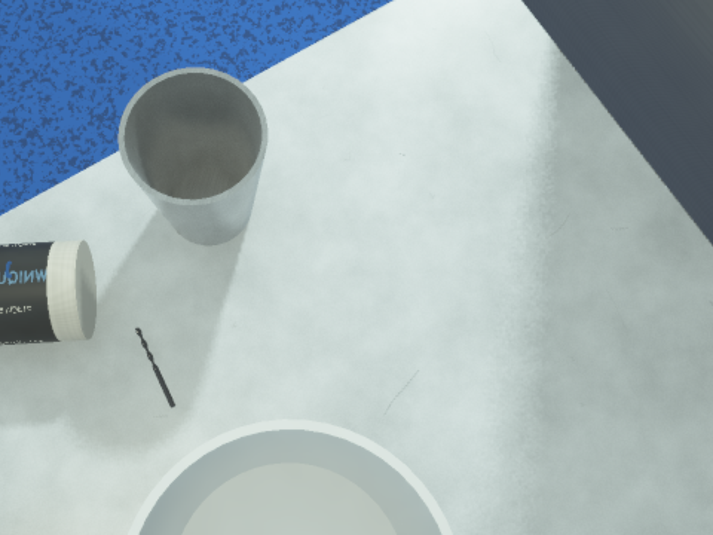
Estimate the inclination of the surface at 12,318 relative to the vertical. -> Roughly 47 degrees.
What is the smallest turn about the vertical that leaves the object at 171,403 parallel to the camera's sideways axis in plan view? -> Roughly 62 degrees.
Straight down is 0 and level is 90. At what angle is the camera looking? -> Roughly 17 degrees.
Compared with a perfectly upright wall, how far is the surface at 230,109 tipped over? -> Roughly 7 degrees.
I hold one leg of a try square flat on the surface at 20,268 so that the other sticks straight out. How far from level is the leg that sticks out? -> Roughly 76 degrees.
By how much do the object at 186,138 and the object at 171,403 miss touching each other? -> Roughly 5.9 cm.
